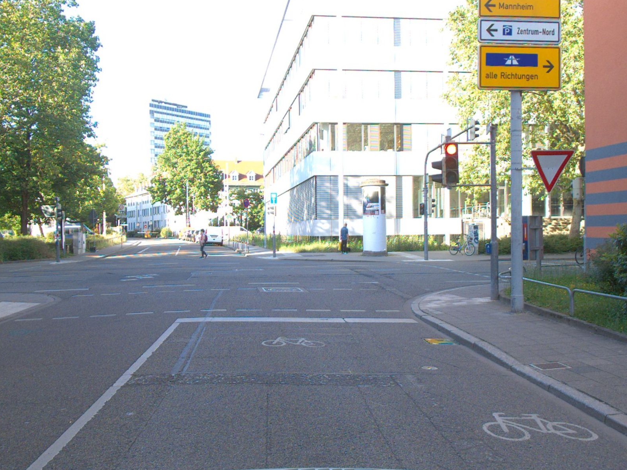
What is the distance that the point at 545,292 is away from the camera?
1204 cm

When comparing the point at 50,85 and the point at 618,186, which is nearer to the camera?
the point at 618,186

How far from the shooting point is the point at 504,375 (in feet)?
23.7

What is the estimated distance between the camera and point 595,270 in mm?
11565

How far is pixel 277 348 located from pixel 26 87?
36102 mm

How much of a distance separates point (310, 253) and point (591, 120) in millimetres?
23688

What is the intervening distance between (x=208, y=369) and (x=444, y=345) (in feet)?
12.1

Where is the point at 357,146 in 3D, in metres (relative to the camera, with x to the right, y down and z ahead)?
(3.57, -6.87, 52.20)

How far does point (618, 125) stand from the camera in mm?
16162

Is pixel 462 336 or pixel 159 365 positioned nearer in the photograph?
pixel 159 365

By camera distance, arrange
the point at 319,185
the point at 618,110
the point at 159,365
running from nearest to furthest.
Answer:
the point at 159,365 < the point at 618,110 < the point at 319,185

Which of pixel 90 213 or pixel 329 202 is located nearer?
pixel 329 202

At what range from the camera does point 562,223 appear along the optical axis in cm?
4455

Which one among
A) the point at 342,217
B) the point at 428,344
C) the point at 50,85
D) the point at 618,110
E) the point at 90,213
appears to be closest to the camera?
the point at 428,344

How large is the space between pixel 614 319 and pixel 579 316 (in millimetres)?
744

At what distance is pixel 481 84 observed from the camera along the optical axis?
429 inches

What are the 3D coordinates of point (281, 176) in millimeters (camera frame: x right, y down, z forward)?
(-3659, -6352, 71975)

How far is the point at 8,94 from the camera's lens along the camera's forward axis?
1159 inches

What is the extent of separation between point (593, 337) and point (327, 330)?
3868 mm

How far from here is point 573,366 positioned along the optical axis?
7.34 m

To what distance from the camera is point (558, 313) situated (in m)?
10.4

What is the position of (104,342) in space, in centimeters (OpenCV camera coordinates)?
(-305, 150, 926)

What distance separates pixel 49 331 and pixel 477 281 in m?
12.7
